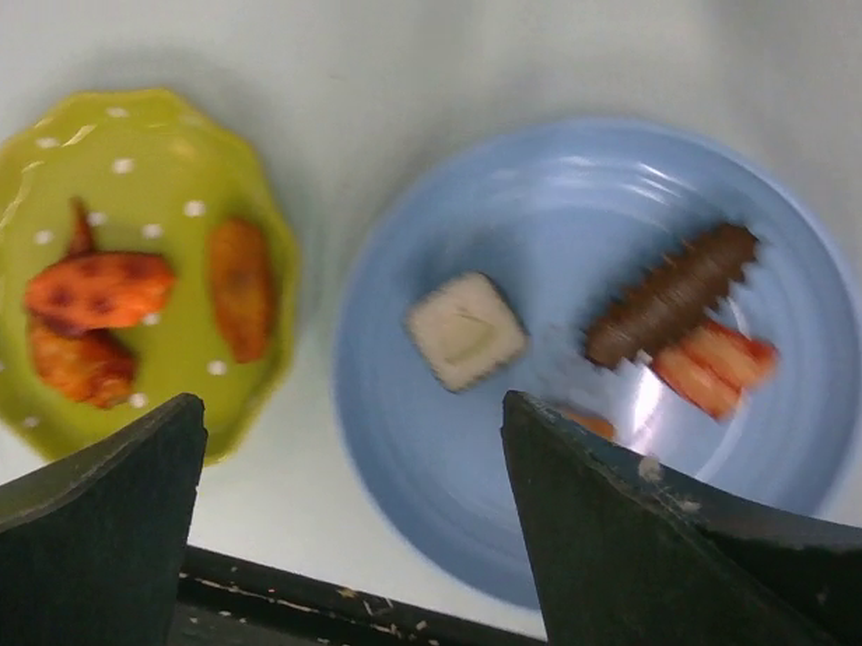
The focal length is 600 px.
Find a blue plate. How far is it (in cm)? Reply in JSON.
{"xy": [557, 209], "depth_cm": 24.8}
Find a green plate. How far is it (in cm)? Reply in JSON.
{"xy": [125, 150], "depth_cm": 30.0}
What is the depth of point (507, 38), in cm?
25.7
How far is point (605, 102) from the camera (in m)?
0.248
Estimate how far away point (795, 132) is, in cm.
23.0
